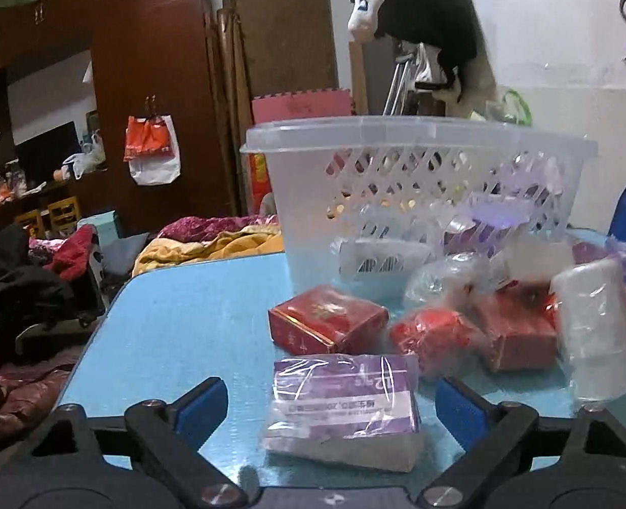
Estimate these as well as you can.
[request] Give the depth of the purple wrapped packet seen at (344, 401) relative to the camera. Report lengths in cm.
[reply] 14.6 cm from the camera.
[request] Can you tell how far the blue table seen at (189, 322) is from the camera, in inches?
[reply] I'd estimate 10.6 in.
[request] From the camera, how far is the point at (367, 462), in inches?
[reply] Approximately 5.3 in.
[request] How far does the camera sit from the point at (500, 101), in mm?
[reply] The point at (500, 101) sits about 1123 mm away.
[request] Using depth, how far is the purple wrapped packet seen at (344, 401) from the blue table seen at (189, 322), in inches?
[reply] Straight line: 6.4 in.
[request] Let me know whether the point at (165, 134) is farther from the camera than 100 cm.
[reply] Yes.
